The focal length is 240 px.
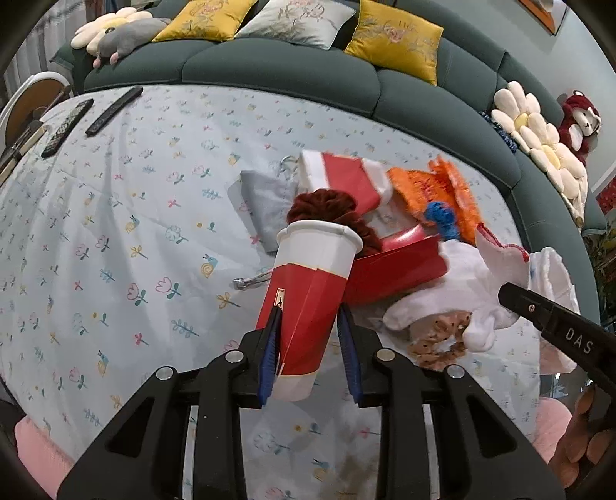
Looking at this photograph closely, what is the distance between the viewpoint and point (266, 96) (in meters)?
0.35

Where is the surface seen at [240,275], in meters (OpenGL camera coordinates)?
(-0.058, -0.022, -0.194)

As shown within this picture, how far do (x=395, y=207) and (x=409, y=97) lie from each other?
66.5 centimetres

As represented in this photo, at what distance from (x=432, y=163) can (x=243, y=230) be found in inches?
10.52

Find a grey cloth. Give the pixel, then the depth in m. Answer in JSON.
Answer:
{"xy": [266, 204], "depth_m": 0.215}

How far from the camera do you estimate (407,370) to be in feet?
0.21

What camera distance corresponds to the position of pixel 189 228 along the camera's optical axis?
0.668 feet

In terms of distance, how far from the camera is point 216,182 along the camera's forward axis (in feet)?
0.77

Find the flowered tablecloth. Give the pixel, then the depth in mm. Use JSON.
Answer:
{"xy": [116, 231], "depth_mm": 182}

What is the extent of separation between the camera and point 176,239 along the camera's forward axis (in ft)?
0.64

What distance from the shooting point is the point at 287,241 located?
11.1cm

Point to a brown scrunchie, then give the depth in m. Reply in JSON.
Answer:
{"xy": [439, 339], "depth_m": 0.164}

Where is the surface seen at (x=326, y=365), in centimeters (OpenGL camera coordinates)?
(1.4, -9.1, -17.2)

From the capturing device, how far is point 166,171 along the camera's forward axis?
0.23 m

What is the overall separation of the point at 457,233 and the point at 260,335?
255 mm

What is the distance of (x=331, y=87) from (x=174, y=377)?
2.632ft

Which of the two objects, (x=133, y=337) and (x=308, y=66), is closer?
(x=133, y=337)

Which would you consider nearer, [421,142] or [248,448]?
[248,448]

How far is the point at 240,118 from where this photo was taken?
0.30 m

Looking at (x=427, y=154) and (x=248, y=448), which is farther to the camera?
(x=427, y=154)
